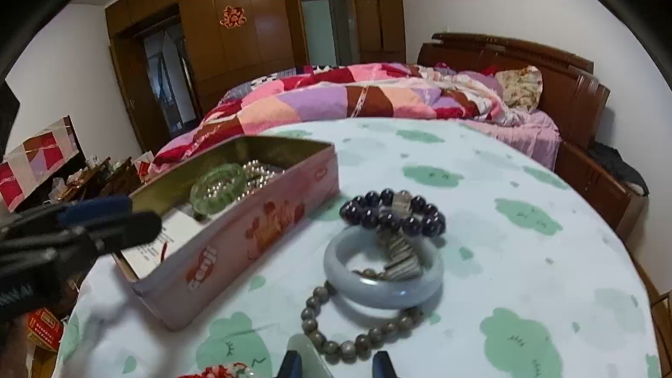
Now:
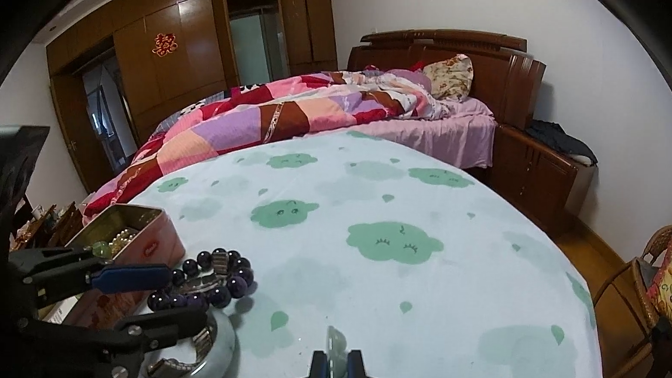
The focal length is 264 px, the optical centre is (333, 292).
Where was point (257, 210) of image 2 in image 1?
[406, 169]
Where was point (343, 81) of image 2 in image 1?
[419, 75]
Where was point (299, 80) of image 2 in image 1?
[379, 67]
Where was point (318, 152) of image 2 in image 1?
[442, 134]
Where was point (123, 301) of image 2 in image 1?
[285, 215]
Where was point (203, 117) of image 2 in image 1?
[284, 88]
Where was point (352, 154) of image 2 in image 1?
[472, 143]
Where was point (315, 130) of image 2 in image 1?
[398, 117]
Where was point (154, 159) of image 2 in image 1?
[234, 119]
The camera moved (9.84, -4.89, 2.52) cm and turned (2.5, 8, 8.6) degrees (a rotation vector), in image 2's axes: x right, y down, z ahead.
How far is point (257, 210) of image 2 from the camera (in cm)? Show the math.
In image 1: (406, 169)
Lens distortion: too large to triangulate
Estimated depth: about 24.2 cm
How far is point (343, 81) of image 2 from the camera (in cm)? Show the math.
In image 1: (419, 75)
Lens distortion: too large to triangulate
Estimated depth: about 115.4 cm
